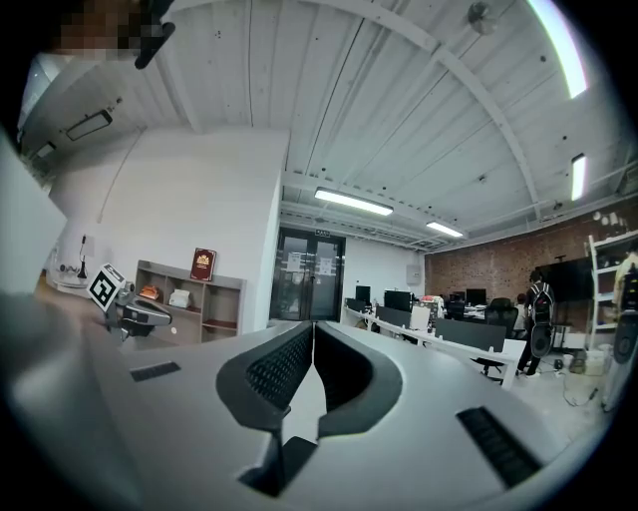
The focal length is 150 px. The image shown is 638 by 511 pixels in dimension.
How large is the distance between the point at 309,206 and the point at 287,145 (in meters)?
1.412

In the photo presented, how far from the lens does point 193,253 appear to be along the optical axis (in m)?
0.971

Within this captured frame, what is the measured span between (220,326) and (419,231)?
4350 mm

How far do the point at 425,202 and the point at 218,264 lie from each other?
3182mm

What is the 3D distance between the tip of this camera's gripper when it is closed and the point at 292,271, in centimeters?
379.1

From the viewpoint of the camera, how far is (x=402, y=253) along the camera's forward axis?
14.974 feet

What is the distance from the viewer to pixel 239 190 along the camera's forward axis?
1149mm

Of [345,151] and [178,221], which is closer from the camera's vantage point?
[178,221]

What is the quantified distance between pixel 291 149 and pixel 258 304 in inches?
70.17

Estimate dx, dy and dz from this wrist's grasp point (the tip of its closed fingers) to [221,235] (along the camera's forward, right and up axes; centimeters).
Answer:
(94.7, -73.4, 17.2)

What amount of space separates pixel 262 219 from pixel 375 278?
3859 millimetres

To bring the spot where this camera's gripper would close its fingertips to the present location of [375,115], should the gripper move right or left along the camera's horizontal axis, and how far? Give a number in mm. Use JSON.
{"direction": "right", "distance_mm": 559}

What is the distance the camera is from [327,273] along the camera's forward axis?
4.023 meters

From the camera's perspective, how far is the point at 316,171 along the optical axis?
6.676ft

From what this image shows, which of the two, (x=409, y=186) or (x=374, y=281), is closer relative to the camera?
(x=409, y=186)

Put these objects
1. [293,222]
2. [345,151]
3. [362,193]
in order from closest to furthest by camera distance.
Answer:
1. [345,151]
2. [362,193]
3. [293,222]

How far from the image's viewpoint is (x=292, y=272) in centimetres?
380.9

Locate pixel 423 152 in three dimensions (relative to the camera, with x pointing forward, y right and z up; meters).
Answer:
(1.384, 1.251, 1.163)

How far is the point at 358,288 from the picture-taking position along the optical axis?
3505 mm

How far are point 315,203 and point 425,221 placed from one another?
2289 mm

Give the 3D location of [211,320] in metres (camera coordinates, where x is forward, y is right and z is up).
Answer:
(0.891, -0.754, -0.503)

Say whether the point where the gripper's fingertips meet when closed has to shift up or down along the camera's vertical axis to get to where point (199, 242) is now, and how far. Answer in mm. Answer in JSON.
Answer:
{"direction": "up", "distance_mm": 118}

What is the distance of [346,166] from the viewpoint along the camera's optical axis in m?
1.872

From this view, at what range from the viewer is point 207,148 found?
112.7 centimetres

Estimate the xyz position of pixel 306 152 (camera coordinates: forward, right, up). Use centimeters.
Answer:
(169.8, -13.8, 123.2)

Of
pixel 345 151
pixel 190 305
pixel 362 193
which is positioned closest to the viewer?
pixel 190 305

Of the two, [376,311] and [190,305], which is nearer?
[190,305]
